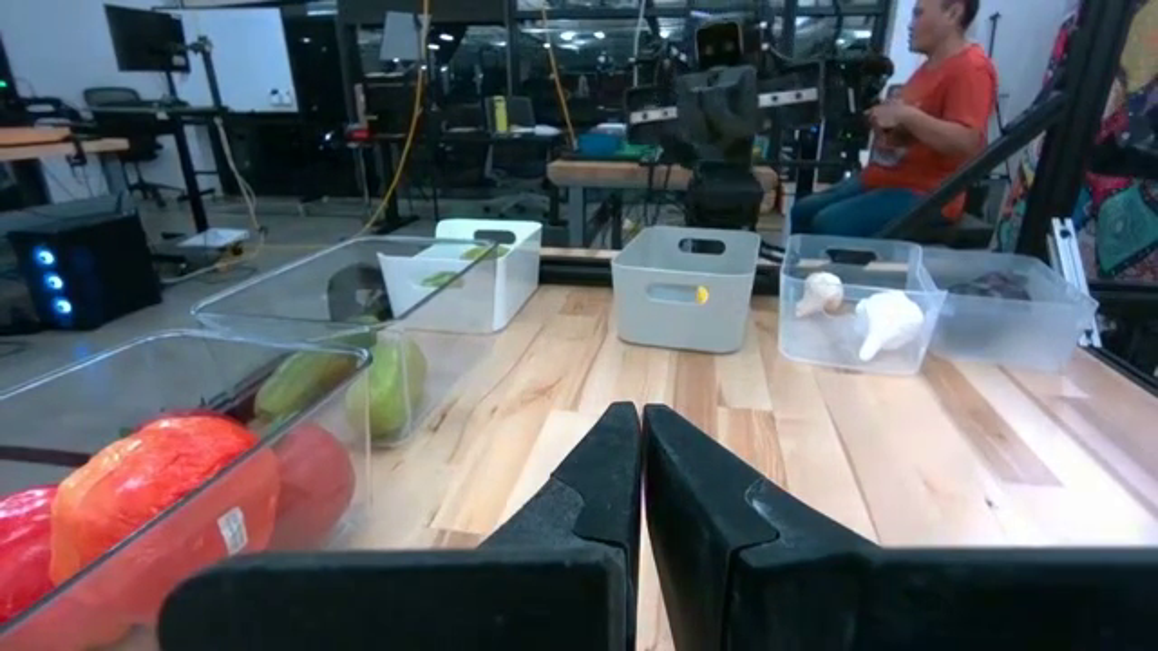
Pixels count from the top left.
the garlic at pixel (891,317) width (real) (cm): 5.1
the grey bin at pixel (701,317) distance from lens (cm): 53.7
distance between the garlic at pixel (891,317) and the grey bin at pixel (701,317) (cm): 16.2
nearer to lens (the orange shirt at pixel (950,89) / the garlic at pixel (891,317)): garlic
